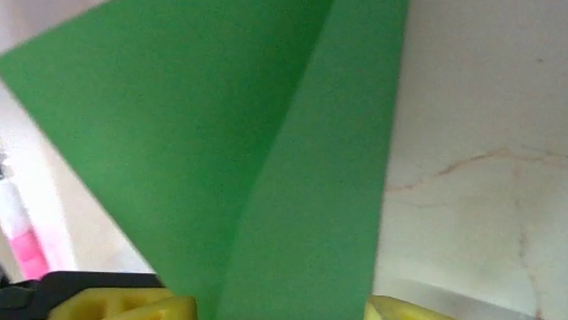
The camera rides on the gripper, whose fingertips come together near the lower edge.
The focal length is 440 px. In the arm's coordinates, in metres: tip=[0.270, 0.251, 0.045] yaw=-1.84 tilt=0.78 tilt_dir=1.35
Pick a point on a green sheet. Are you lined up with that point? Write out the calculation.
Green sheet: pixel (266, 30)
Spot straight below the gripper: (346, 266)
Gap right in the picture ≈ -0.018 m
Gap up in the picture ≈ 0.056 m
Picture right, in the arm's axes = (cos(yaw), sin(yaw)) = (cos(-1.84), sin(-1.84)) = (-0.266, -0.964)
Picture up, in the arm's axes = (-sin(yaw), cos(yaw)) = (0.964, -0.266)
Move = gap right · picture right + gap up · picture up = -0.018 · (-0.266, -0.964) + 0.056 · (0.964, -0.266) = (0.059, 0.002) m
Goal = tip + move = (0.270, 0.251) + (0.059, 0.002) = (0.329, 0.253) m
Distance to move = √(0.059² + 0.002²) = 0.059 m
Lined up (within 0.02 m)? 0.059 ≥ 0.02, so no
